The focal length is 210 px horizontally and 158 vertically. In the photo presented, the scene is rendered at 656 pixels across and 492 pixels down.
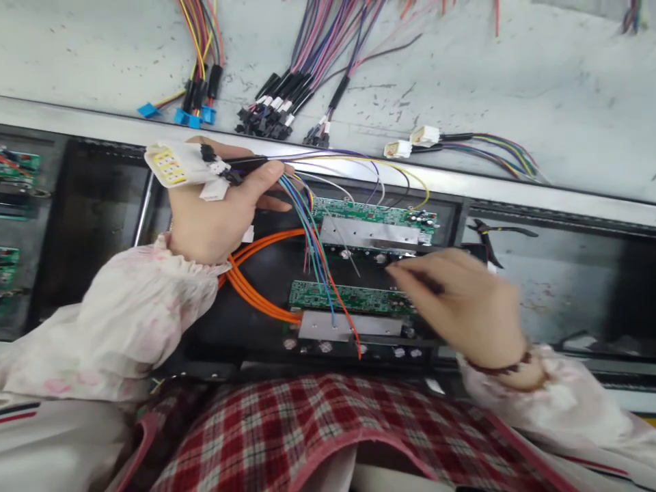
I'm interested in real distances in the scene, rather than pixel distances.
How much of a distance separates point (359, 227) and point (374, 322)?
0.140 m

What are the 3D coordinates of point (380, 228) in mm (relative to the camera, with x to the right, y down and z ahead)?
(56, -26, 238)

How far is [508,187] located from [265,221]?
1.073 ft

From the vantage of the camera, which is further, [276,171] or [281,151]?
[281,151]

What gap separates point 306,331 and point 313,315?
0.078 feet

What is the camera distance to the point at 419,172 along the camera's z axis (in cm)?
30.1

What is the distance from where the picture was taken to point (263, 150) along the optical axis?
0.217 meters

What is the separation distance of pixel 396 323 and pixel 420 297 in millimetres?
74

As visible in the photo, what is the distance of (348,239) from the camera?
0.233 metres

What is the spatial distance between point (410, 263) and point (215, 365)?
0.229 metres

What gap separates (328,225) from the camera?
0.752 ft

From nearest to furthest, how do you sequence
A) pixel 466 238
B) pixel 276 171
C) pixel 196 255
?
1. pixel 196 255
2. pixel 276 171
3. pixel 466 238

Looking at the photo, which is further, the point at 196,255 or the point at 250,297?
the point at 250,297

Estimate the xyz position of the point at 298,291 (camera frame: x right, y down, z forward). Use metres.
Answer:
(-0.036, 0.072, 0.257)

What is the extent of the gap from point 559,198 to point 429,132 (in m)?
0.213

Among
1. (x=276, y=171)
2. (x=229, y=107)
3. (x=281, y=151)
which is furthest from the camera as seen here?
(x=229, y=107)

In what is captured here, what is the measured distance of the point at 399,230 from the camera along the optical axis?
0.798ft

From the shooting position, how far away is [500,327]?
0.165 meters

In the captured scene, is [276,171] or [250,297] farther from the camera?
[250,297]

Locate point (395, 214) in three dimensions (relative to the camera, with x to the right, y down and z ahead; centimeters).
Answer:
(8.2, -5.2, 27.4)

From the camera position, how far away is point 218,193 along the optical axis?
0.433 feet

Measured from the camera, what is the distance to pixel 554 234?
1.475 ft

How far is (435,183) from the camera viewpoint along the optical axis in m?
0.288
